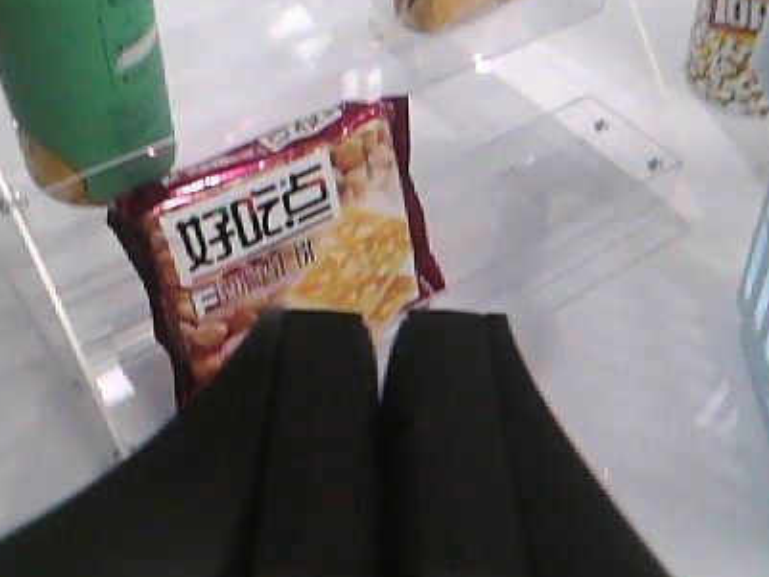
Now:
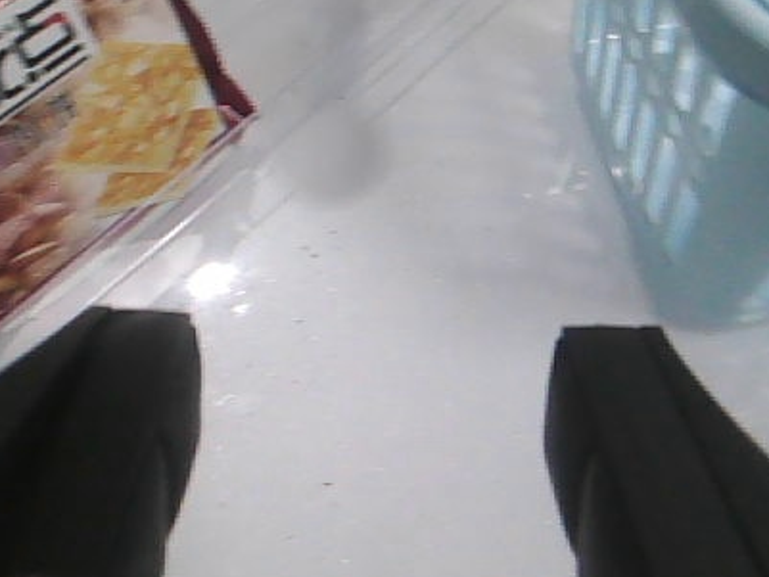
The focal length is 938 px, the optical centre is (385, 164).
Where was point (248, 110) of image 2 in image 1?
[440, 284]
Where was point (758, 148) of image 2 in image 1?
out of view
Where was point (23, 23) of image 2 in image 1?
[294, 181]
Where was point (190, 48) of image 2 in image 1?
[408, 224]
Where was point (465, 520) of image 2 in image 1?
out of view
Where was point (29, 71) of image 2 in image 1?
[288, 219]
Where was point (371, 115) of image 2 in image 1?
[542, 314]
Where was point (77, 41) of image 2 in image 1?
[328, 202]
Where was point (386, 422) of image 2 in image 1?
out of view
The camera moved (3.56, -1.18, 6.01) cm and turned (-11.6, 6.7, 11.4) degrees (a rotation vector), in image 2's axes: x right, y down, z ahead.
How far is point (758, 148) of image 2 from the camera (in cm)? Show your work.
In image 1: out of view, so can't triangulate
Depth by eye ≈ 28.1 cm
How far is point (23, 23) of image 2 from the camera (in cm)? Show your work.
In image 1: (294, 181)
Lens distortion: small
With the camera's turn undone = (294, 181) rotated by (11.6, -6.7, -11.4) degrees = (166, 18)
Shift in x = 166 - 23 = 143 px
Pixels from centre = 166 - 385 = -219 px
Depth = (focal length * move right - pixels from centre * move ahead) / shift = (938 * 3.56 - (-219) * 6.01) / 143 = (3339.28 - (-1316.19)) / 143 = 4655.47 / 143 = 32.6 cm
